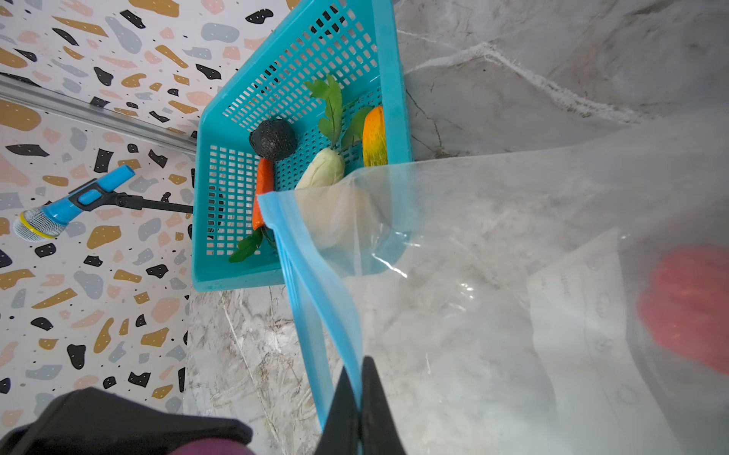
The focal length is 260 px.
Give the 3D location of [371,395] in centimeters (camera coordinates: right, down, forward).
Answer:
(0.4, 4.5, 7.3)

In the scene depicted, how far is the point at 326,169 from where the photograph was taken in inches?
12.17

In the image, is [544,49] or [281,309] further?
[281,309]

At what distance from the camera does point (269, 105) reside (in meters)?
0.370

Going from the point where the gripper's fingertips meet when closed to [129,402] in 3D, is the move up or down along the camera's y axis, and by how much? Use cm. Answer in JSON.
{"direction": "down", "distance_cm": 2.3}

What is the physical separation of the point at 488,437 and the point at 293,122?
1.374 feet

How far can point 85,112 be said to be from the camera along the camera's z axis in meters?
0.550

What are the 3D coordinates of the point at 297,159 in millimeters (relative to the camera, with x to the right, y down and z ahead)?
(-96, -97, 404)

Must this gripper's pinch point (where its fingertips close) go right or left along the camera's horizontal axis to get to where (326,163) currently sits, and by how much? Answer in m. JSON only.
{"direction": "left", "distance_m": 0.038}

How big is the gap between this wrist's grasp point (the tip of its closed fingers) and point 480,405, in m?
0.186

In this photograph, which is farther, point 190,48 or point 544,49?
point 190,48

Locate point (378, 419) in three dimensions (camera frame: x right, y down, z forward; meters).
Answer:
(0.005, 0.047, 0.065)

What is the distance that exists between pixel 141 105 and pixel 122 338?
1.621 feet

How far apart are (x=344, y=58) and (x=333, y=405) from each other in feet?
1.070

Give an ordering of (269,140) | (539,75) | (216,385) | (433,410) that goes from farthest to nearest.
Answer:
(216,385) → (269,140) → (433,410) → (539,75)

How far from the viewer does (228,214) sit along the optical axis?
405mm

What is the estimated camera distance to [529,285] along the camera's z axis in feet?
0.668

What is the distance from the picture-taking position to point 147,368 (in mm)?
607

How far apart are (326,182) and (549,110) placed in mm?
223

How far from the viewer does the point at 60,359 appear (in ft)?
1.668

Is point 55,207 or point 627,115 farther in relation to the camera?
point 55,207

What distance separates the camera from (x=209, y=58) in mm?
451

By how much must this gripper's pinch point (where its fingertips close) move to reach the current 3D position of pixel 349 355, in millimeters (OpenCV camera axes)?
(-2, -14, -17)

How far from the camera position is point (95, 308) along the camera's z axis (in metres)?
0.553

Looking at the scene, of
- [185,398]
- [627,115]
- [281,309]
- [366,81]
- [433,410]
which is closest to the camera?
[627,115]

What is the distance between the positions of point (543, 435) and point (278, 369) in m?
0.331

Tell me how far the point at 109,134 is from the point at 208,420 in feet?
2.493
